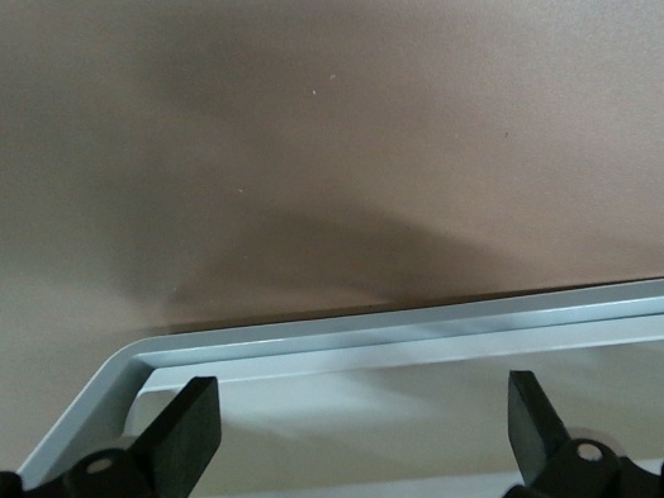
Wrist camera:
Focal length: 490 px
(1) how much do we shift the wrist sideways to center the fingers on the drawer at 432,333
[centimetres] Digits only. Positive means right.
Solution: 2.4
